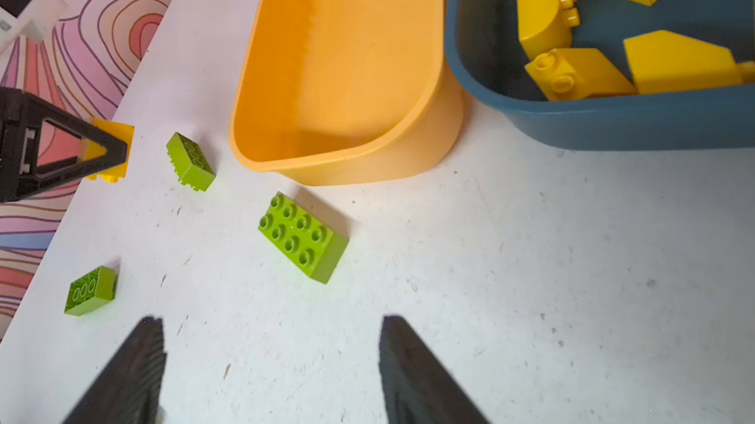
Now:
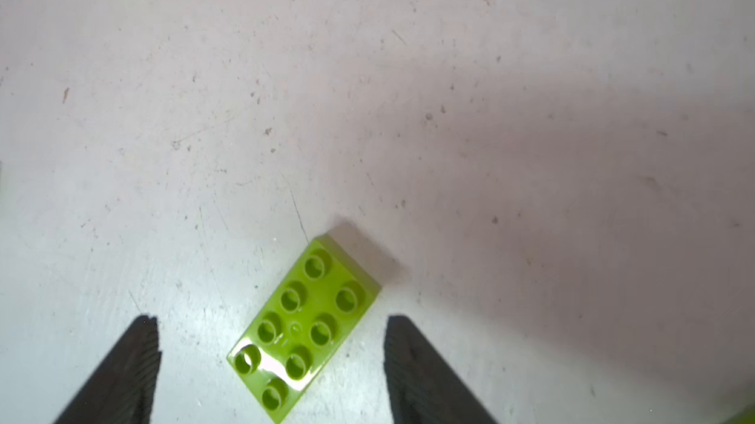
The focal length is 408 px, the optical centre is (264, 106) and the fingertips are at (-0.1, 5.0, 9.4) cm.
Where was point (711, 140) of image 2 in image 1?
out of view
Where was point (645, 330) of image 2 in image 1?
out of view
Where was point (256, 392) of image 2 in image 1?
out of view
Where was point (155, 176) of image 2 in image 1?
out of view
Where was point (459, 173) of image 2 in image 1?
out of view
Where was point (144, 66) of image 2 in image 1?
[296, 376]
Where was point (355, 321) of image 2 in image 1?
out of view
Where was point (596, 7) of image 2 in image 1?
out of view
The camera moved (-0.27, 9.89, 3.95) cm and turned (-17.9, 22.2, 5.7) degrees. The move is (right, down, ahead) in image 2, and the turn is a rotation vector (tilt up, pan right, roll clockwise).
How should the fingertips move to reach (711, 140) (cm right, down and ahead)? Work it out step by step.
Same point in image 1: out of view, so can't triangulate
Depth by eye ≈ 13.8 cm
Right of the camera = (x - centre x) × depth / focal length = (711 - 264) × 13.8 / 408 = 15.1 cm
Down from the camera = (y - centre y) × depth / focal length = (140 - 106) × 13.8 / 408 = 1.2 cm
Offset = (right, down, depth) - fingertips = (15.1, 1.2, 13.8) - (-0.1, 5.0, 9.4) = (15.2, -3.8, 4.4) cm
Would the fingertips close on that exact spot? no
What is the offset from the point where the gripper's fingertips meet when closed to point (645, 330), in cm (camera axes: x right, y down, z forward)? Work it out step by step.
Same point in image 1: out of view, so can't triangulate
Depth by eye ≈ 13.6 cm
Right of the camera ≈ 12.8 cm
Down from the camera ≈ 7.0 cm
Offset = (right, down, depth) - fingertips = (12.8, 7.0, 13.6) - (-0.1, 5.0, 9.4) = (12.9, 2.0, 4.2) cm
Would the fingertips close on that exact spot? no
